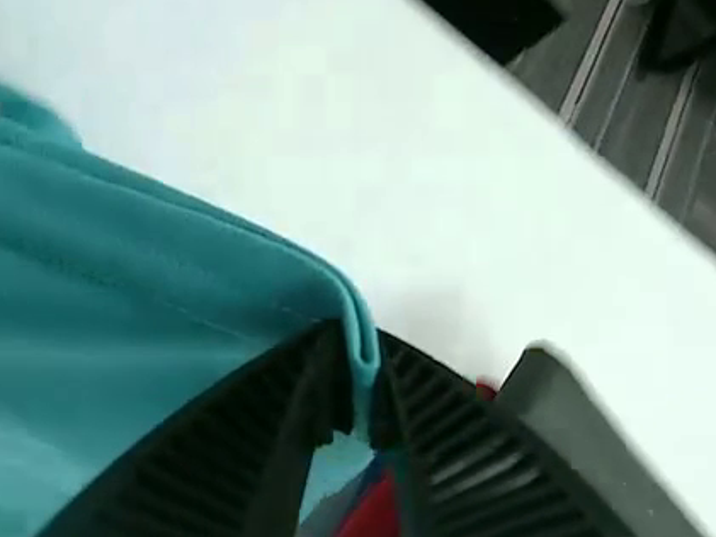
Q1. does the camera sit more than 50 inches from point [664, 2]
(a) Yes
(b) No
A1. (a) Yes

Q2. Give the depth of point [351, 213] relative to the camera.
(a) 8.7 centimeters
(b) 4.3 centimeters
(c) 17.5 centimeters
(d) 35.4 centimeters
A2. (d) 35.4 centimeters

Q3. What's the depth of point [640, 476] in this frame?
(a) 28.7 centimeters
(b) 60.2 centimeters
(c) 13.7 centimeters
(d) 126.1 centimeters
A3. (a) 28.7 centimeters

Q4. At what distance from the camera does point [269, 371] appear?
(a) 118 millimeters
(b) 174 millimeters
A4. (a) 118 millimeters

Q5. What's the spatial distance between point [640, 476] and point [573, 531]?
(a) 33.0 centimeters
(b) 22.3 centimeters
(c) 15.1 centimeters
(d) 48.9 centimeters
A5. (b) 22.3 centimeters

